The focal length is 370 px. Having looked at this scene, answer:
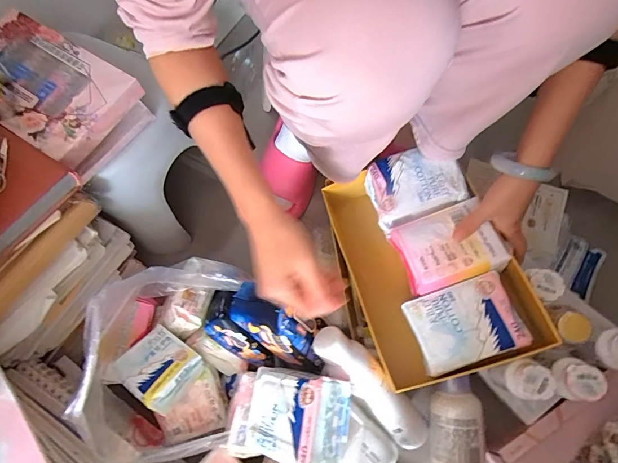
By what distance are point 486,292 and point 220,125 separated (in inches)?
14.79

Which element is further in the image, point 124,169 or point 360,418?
point 124,169

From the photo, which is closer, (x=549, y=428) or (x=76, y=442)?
(x=76, y=442)

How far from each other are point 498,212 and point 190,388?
49.2 cm

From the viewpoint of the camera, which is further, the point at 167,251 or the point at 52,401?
the point at 167,251

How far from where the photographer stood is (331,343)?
1.435 feet

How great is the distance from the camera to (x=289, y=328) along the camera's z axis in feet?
1.451

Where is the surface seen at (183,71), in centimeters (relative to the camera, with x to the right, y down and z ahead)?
(-13.0, -16.5, 37.7)

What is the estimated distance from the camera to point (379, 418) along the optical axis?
50.3 centimetres

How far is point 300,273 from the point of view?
364 mm

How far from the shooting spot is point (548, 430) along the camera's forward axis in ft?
1.703

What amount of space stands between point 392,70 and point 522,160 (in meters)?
0.271

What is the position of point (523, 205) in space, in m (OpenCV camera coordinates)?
(0.255, -0.030, 0.441)

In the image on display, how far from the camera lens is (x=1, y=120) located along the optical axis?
0.446m

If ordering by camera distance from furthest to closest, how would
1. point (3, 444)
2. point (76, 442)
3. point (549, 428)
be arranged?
point (549, 428) > point (76, 442) > point (3, 444)

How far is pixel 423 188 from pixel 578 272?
38.2cm

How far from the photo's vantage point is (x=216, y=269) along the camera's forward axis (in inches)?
21.93

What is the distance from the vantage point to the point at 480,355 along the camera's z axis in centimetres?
44.3

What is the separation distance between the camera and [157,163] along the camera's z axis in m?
0.536

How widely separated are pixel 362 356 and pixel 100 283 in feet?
1.321

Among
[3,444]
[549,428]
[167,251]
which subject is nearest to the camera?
[3,444]

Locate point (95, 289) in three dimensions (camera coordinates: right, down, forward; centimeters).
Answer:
(-32.7, 8.9, 55.5)

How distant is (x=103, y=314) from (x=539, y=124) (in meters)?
0.523
